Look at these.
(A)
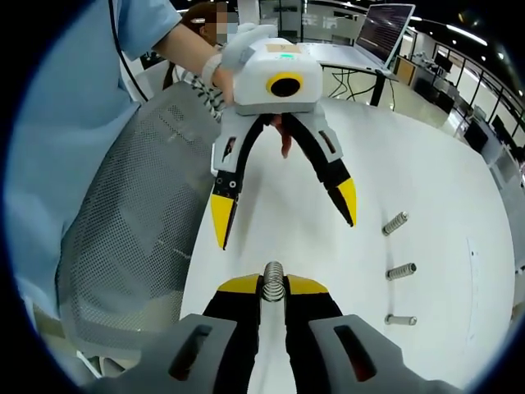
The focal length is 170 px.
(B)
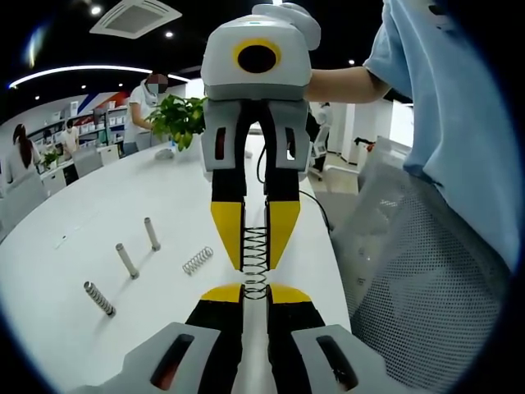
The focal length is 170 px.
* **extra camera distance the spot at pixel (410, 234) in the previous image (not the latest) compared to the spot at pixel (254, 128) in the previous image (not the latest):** 0.062m
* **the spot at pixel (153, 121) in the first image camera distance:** 0.207m
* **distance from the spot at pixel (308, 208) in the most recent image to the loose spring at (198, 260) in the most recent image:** 0.268m
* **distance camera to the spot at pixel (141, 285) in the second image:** 0.179m
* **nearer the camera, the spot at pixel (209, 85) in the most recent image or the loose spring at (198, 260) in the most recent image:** The spot at pixel (209, 85) in the most recent image
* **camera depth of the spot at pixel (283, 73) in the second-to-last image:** 0.099m
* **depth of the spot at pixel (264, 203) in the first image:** 0.269m
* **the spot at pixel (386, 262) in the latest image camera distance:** 0.180m
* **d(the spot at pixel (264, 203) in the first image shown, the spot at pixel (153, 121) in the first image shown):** 0.225m
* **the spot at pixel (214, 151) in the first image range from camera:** 0.149m
